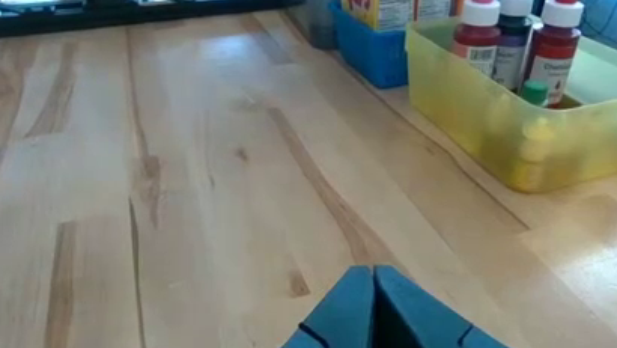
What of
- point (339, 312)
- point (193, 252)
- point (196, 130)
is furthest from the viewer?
point (196, 130)

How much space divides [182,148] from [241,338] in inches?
7.62

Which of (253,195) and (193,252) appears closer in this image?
(193,252)

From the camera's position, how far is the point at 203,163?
37.1cm

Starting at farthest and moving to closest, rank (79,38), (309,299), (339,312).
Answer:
(79,38)
(309,299)
(339,312)

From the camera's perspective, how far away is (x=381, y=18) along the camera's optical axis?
44.5cm

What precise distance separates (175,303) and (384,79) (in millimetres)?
302

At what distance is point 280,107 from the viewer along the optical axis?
44.7 cm

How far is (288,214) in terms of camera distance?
1.040 ft

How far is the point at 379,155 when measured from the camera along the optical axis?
0.37 m

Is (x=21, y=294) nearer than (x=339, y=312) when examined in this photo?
No

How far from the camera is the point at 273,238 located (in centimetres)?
29.7

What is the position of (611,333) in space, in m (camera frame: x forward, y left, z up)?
(0.229, -0.150, -0.079)

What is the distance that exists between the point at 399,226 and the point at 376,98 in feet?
0.61

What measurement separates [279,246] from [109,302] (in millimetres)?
97

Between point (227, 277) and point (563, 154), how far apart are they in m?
0.22

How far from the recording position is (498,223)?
0.990 feet

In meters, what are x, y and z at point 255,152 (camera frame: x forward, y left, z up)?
(0.382, 0.040, 0.015)

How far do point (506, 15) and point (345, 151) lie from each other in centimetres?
16.4

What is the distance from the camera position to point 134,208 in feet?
1.07

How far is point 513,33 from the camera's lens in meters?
0.38

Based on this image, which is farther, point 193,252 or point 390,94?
point 390,94

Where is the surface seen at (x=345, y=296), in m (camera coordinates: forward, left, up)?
(0.087, -0.007, -0.022)
